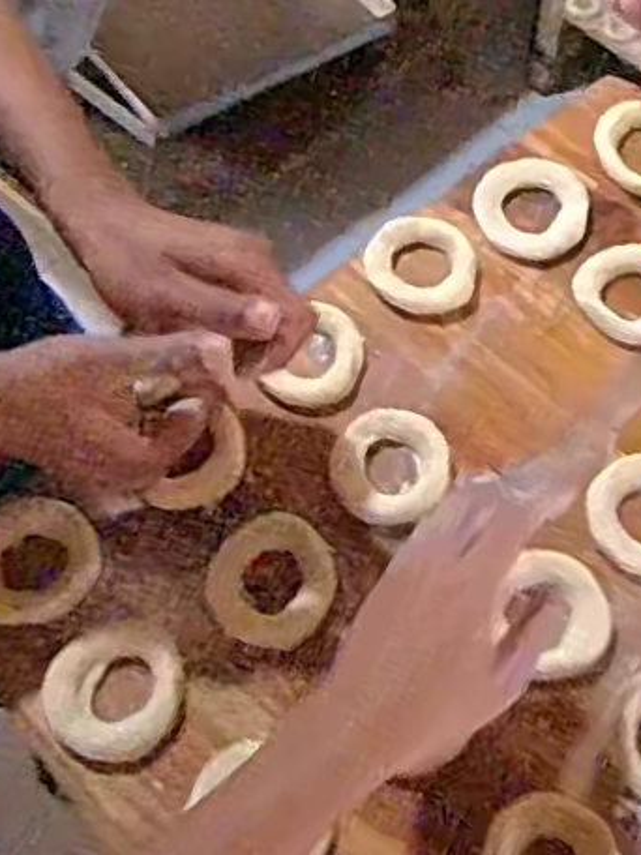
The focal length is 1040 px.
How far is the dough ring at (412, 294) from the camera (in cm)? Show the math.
Endpoints: (362, 266), (477, 266)
Physical size ≈ 8.1 cm
Apparent size = 477 - 362 = 115 px
Depth = focal length · physical size / apparent size = 1040 · 8.1 / 115 = 73.3 cm
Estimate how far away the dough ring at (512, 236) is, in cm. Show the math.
Endpoints: (471, 205), (589, 205)
Physical size ≈ 8.5 cm
Apparent size = 589 - 471 = 118 px
Depth = focal length · physical size / apparent size = 1040 · 8.5 / 118 = 74.9 cm
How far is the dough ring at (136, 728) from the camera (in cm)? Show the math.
Endpoints: (38, 693), (183, 693)
Physical size ≈ 8.1 cm
Apparent size = 183 - 38 = 145 px
Depth = focal length · physical size / apparent size = 1040 · 8.1 / 145 = 58.1 cm
